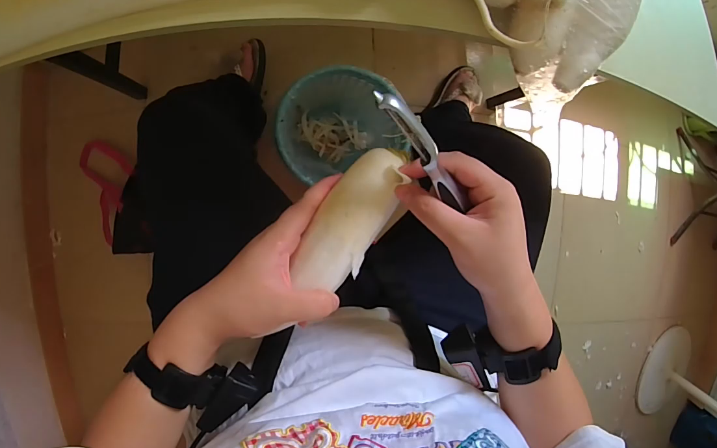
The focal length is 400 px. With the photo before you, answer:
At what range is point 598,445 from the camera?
0.267 m

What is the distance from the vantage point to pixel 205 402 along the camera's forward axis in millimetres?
301

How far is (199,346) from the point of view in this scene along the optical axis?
0.279 metres

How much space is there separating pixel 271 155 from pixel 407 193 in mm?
517

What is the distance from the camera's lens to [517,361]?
0.988 feet

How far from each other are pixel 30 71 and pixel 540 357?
1259 millimetres

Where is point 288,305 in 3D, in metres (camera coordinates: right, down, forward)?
(-0.049, 0.057, 0.273)

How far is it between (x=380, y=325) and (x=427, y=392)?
0.089 metres

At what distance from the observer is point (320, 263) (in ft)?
0.973

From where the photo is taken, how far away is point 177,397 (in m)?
0.275

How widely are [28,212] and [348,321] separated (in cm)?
95.2

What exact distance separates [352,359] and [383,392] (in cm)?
4.4

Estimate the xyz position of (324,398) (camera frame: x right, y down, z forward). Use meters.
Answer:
(-0.023, 0.136, 0.292)

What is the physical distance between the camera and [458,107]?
96.0cm

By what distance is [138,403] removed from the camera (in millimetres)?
267

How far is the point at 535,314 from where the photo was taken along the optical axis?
11.51 inches

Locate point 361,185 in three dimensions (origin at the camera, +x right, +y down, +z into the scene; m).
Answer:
(0.002, -0.029, 0.300)
